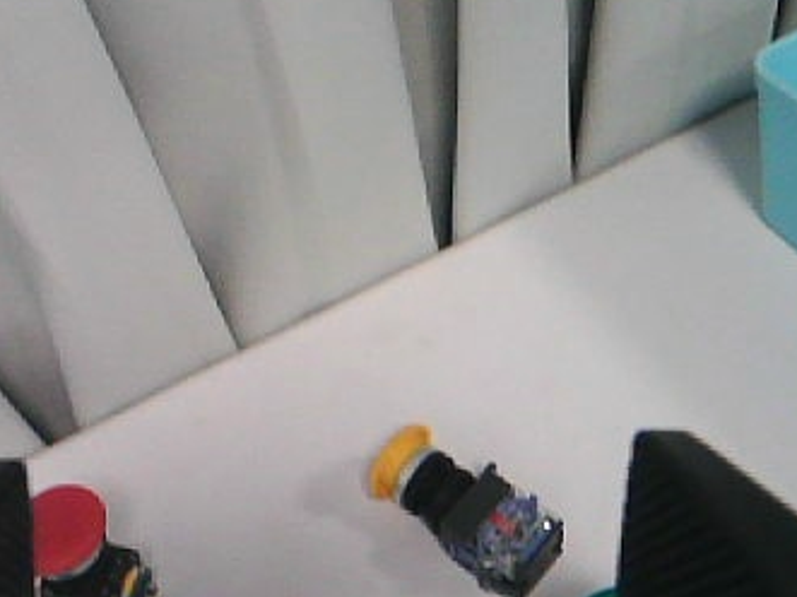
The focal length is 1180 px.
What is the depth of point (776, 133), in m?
0.540
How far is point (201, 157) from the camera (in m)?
0.517
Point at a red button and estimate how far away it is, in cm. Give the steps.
Position in the image: (68, 511)
Edges: (67, 487), (71, 571)
Span in pixels = √((71 − 67)² + (571 − 487)²) = 84 px
Actual span ≈ 3.3 cm
Depth = focal length × actual span ÷ span in pixels = 1180 × 3.3 ÷ 84 = 46.4 cm
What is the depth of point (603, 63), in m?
0.580
